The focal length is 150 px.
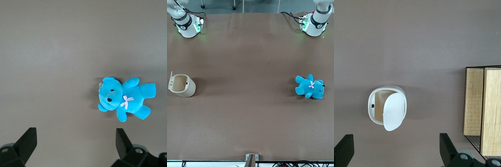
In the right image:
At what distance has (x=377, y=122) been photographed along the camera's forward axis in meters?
0.497

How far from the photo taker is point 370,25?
1.941ft

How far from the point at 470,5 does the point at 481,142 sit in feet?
1.739

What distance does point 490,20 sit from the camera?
0.621 metres

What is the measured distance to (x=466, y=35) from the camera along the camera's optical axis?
0.620 meters

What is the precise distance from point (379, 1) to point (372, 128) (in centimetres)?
54.5

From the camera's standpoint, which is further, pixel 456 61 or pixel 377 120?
pixel 456 61

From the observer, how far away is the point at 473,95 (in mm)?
628

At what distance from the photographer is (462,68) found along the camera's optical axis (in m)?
0.632

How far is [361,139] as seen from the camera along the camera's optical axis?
63.4 cm

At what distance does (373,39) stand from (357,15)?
11.8 cm

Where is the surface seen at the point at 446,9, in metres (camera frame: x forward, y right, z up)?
(0.605, 0.119, 0.307)

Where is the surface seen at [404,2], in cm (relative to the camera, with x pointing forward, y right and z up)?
(59.2, -5.3, 33.5)

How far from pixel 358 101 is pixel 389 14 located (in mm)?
391

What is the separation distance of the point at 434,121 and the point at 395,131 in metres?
0.177

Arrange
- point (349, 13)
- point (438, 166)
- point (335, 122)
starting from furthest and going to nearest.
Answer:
point (438, 166)
point (335, 122)
point (349, 13)

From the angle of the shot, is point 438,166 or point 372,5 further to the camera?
point 438,166

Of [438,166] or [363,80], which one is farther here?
[438,166]

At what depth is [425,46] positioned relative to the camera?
614 mm

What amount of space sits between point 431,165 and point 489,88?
0.440 m

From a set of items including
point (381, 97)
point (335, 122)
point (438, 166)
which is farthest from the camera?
point (438, 166)

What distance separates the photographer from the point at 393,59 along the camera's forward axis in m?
0.611

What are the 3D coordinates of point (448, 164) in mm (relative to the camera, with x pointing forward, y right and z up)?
(99, 21, -55)
